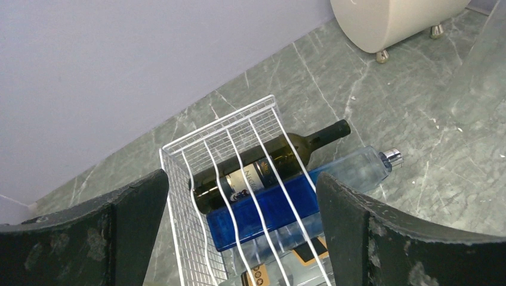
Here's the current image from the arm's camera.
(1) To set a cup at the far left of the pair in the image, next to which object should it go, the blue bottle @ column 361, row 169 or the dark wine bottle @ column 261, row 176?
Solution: the dark wine bottle
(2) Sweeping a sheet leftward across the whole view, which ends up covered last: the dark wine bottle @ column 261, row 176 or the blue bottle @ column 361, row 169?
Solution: the dark wine bottle
